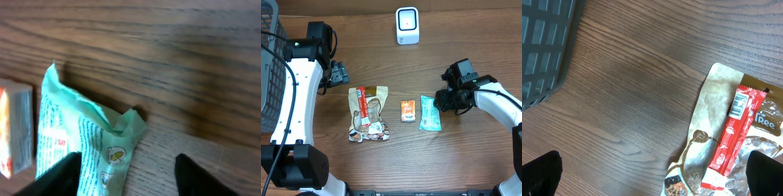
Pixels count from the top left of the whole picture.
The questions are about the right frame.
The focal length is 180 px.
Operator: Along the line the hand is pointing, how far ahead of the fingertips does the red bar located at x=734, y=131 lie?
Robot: 4.6 in
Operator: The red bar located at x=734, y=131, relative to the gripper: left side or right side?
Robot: right
